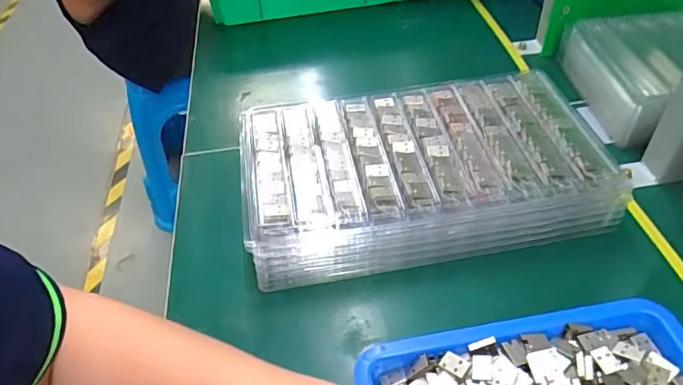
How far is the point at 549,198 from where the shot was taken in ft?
1.31

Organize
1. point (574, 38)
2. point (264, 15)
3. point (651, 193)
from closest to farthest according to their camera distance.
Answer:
point (651, 193)
point (574, 38)
point (264, 15)

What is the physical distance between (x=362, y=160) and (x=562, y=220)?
0.545 ft

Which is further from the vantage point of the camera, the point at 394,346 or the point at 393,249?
the point at 393,249

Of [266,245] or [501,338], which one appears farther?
[266,245]

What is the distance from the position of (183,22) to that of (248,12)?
413 millimetres

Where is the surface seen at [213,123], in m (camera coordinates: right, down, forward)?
(-0.141, -0.076, 0.569)

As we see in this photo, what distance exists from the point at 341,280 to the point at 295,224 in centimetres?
6.3

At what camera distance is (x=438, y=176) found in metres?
0.41

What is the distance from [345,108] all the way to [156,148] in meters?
1.00

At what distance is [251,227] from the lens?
381mm

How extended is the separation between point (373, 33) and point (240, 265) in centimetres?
42.6

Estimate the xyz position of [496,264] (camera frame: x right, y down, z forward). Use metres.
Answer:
(0.126, 0.058, 0.419)

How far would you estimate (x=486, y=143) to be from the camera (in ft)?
1.43

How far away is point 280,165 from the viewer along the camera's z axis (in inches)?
16.61

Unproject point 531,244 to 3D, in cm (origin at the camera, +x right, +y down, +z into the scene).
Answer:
(15.4, 4.2, 41.9)

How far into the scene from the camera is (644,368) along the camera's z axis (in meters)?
0.32

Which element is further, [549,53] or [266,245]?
[549,53]

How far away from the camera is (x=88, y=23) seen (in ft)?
3.45

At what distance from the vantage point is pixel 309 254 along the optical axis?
38.6cm

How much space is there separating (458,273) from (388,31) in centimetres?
40.8

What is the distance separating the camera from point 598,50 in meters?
0.58

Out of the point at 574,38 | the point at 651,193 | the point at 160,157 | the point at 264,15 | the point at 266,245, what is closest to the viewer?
the point at 266,245
